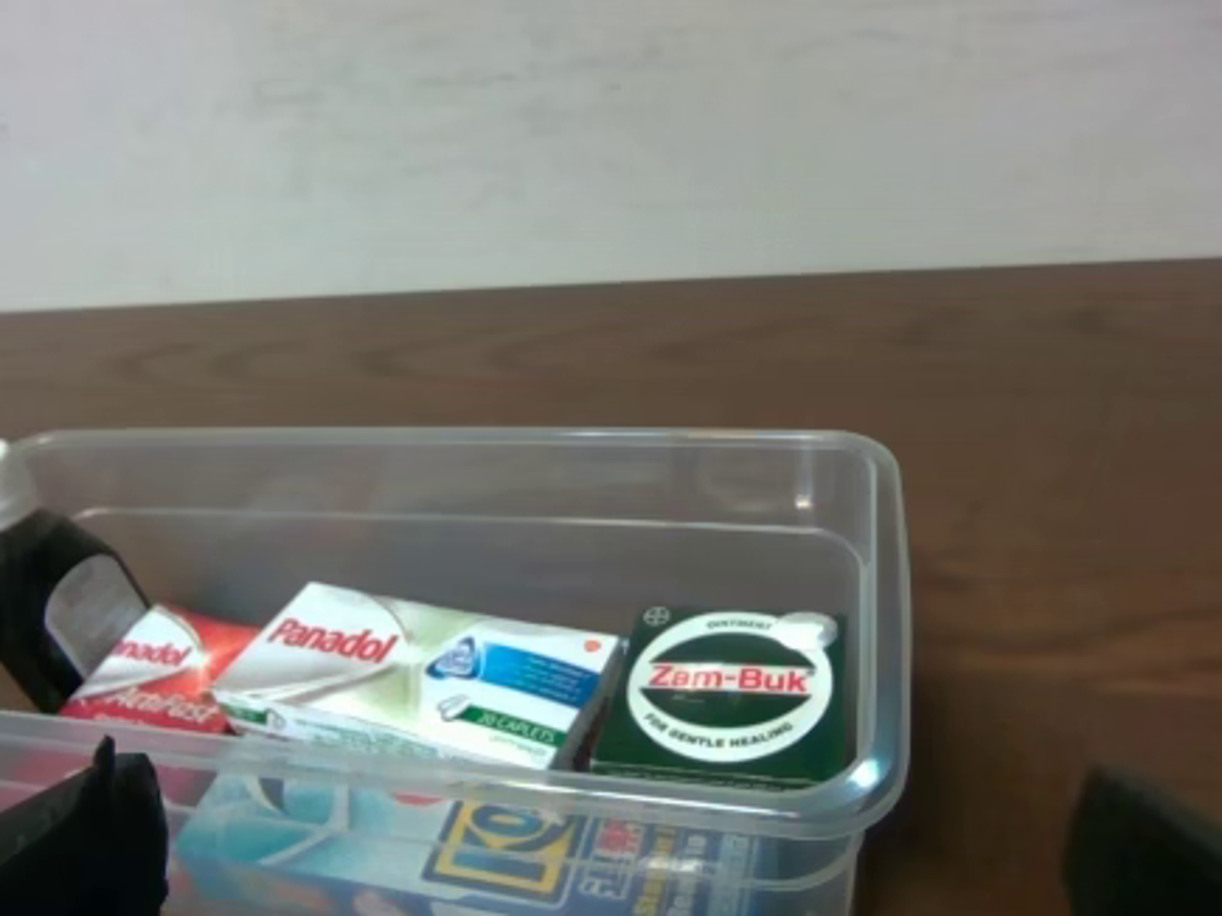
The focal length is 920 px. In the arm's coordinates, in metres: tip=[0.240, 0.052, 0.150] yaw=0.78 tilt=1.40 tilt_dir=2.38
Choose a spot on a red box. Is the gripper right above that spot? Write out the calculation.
Red box: at (144, 675)
Going straight down, the gripper lands: below the picture
Error right in the picture ≈ -0.184 m
Error up in the picture ≈ 0.162 m
Picture right, in the arm's axes = (cos(yaw), sin(yaw)) = (cos(0.78), sin(0.78)) = (0.711, 0.703)
Picture up, in the arm's axes = (-sin(yaw), cos(yaw)) = (-0.703, 0.711)
Move = error right * picture right + error up * picture up = -0.184 * (0.711, 0.703) + 0.162 * (-0.703, 0.711) = (-0.245, -0.014) m
Goal = tip + move = (0.240, 0.052) + (-0.245, -0.014) = (-0.005, 0.038) m
Length of the move = sqrt((-0.245)^2 + (-0.014)^2) = 0.245 m
Lined up (within 0.02 m)? 0.245 >= 0.02, so no
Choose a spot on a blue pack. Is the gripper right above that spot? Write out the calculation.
Blue pack: at (481, 841)
Going straight down, the gripper lands: below the picture
Error right in the picture ≈ -0.053 m
Error up in the picture ≈ 0.079 m
Picture right, in the arm's axes = (cos(yaw), sin(yaw)) = (cos(0.78), sin(0.78)) = (0.711, 0.703)
Picture up, in the arm's axes = (-sin(yaw), cos(yaw)) = (-0.703, 0.711)
Move = error right * picture right + error up * picture up = -0.053 * (0.711, 0.703) + 0.079 * (-0.703, 0.711) = (-0.093, 0.019) m
Goal = tip + move = (0.240, 0.052) + (-0.093, 0.019) = (0.147, 0.071) m
Length of the move = sqrt((-0.093)^2 + 0.019^2) = 0.095 m
Lined up (within 0.02 m)? 0.095 >= 0.02, so no
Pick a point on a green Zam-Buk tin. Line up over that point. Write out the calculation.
Green Zam-Buk tin: at (726, 698)
Going straight down, the gripper lands: below the picture
Error right in the picture ≈ 0.011 m
Error up in the picture ≈ 0.113 m
Picture right, in the arm's axes = (cos(yaw), sin(yaw)) = (cos(0.78), sin(0.78)) = (0.711, 0.703)
Picture up, in the arm's axes = (-sin(yaw), cos(yaw)) = (-0.703, 0.711)
Move = error right * picture right + error up * picture up = 0.011 * (0.711, 0.703) + 0.113 * (-0.703, 0.711) = (-0.072, 0.088) m
Goal = tip + move = (0.240, 0.052) + (-0.072, 0.088) = (0.168, 0.140) m
Length of the move = sqrt((-0.072)^2 + 0.088^2) = 0.114 m
Lined up to begin with (within 0.02 m)? 0.114 >= 0.02, so no
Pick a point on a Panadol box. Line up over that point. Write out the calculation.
Panadol box: at (425, 675)
Going straight down, the gripper lands: below the picture
Error right in the picture ≈ -0.076 m
Error up in the picture ≈ 0.134 m
Picture right, in the arm's axes = (cos(yaw), sin(yaw)) = (cos(0.78), sin(0.78)) = (0.711, 0.703)
Picture up, in the arm's axes = (-sin(yaw), cos(yaw)) = (-0.703, 0.711)
Move = error right * picture right + error up * picture up = -0.076 * (0.711, 0.703) + 0.134 * (-0.703, 0.711) = (-0.148, 0.042) m
Goal = tip + move = (0.240, 0.052) + (-0.148, 0.042) = (0.092, 0.094) m
Length of the move = sqrt((-0.148)^2 + 0.042^2) = 0.154 m
Lined up to begin with (within 0.02 m)? 0.154 >= 0.02, so no
